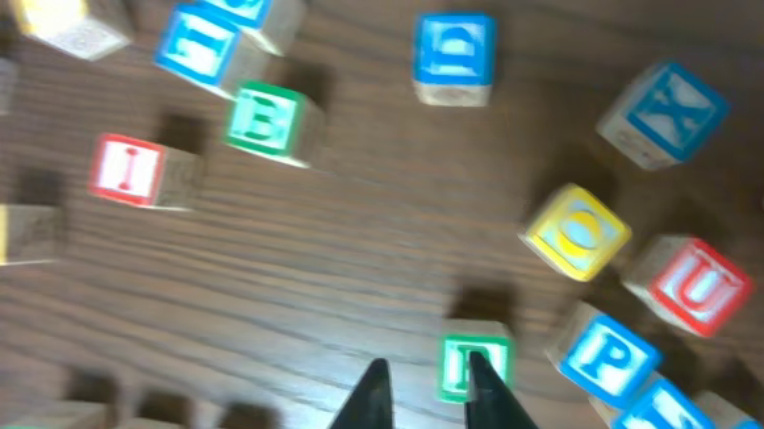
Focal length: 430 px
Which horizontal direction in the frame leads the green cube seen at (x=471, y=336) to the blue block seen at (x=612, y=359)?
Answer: right
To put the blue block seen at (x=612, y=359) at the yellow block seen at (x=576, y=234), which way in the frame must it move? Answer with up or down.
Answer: up
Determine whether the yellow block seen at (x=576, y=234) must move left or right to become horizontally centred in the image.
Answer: left
